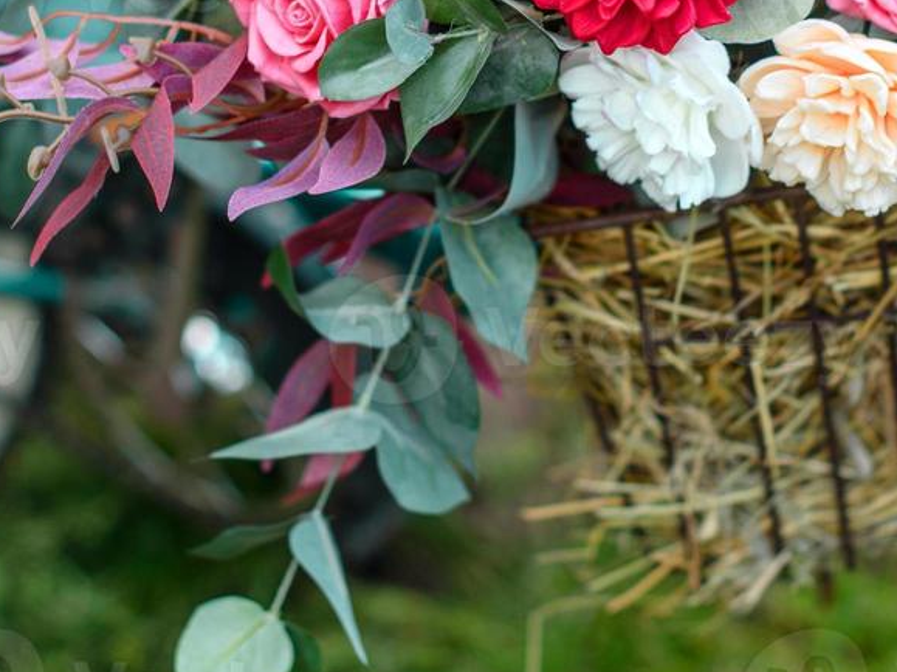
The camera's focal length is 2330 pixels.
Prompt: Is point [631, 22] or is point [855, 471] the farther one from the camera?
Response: point [855, 471]

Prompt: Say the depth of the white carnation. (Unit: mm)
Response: 747 mm

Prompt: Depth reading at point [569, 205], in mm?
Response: 847 mm

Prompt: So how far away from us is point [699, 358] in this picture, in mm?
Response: 877 mm

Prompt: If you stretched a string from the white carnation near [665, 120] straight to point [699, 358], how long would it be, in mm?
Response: 163 mm

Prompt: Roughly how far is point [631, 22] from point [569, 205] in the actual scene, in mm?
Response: 128 mm

